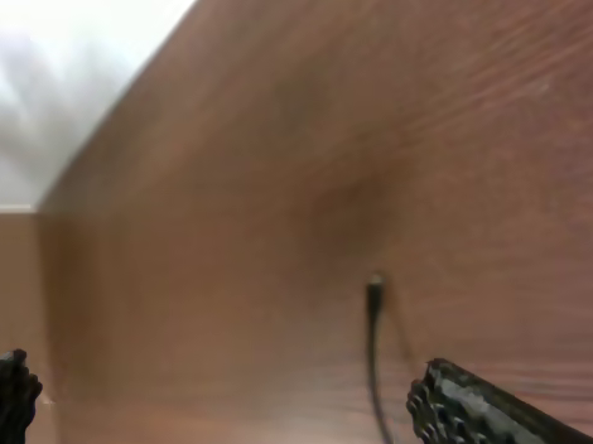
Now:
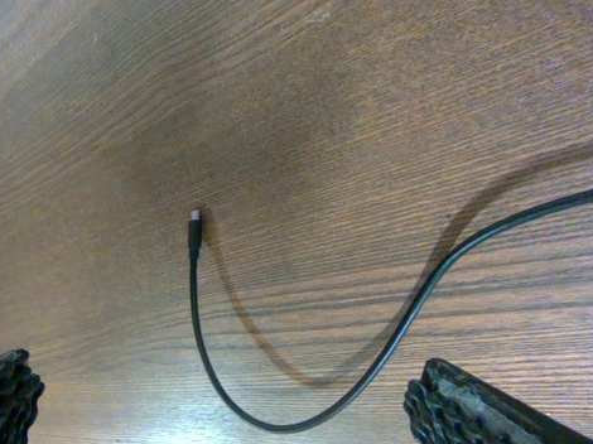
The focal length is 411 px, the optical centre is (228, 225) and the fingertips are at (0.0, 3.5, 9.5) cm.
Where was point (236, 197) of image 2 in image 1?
[425, 265]
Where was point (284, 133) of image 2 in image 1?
[487, 207]
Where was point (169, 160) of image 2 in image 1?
[349, 225]
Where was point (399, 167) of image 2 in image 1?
out of view
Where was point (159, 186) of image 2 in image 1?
[337, 247]
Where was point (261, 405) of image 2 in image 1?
out of view
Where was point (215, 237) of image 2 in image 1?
[396, 305]
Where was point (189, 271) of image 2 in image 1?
[365, 331]
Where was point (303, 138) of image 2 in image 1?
[511, 214]
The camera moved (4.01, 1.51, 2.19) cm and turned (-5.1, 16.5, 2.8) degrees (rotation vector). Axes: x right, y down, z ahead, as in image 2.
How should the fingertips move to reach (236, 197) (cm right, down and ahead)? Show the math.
Same point in image 1: (425, 265)
Lens distortion: small
With the camera's turn undone = (425, 265) rotated by (5.1, -16.5, -2.8) degrees = (294, 220)
Parallax in x = 294 − 236 = 58 px
Pixels from centre = 294 − 228 = 66 px
Depth = (focal length × move right − pixels from centre × move ahead) ÷ parallax = (411 × 4.01 − 66 × 2.19) ÷ 58 = (1648.11 − 144.54) ÷ 58 = 1503.57 ÷ 58 = 25.9 cm
Right of the camera = (x − centre x) × depth ÷ focal length = (236 − 228) × 25.9 ÷ 411 = 0.5 cm
Down from the camera = (y − centre y) × depth ÷ focal length = (197 − 225) × 25.9 ÷ 411 = -1.8 cm
From the fingertips = (right, down, depth) − fingertips = (0.5, -1.8, 25.9) − (0.0, 3.5, 9.5) = (0.5, -5.3, 16.4) cm
Is that point where the fingertips would close? no
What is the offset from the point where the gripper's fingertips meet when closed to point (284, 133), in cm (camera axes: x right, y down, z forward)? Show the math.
Same point in image 1: (487, 207)
Lens distortion: small
With the camera's turn undone = (487, 207) rotated by (5.1, -16.5, -2.8) degrees = (343, 166)
Parallax in x = 343 − 284 = 59 px
Pixels from centre = 343 − 228 = 115 px
Depth = (focal length × move right − pixels from centre × move ahead) ÷ parallax = (411 × 4.01 − 115 × 2.19) ÷ 59 = (1648.11 − 251.85) ÷ 59 = 1396.26 ÷ 59 = 23.7 cm
Right of the camera = (x − centre x) × depth ÷ focal length = (284 − 228) × 23.7 ÷ 411 = 3.2 cm
Down from the camera = (y − centre y) × depth ÷ focal length = (133 − 225) × 23.7 ÷ 411 = -5.3 cm
From the fingertips = (right, down, depth) − fingertips = (3.2, -5.3, 23.7) − (0.0, 3.5, 9.5) = (3.2, -8.8, 14.2) cm
Is that point where the fingertips would close? no
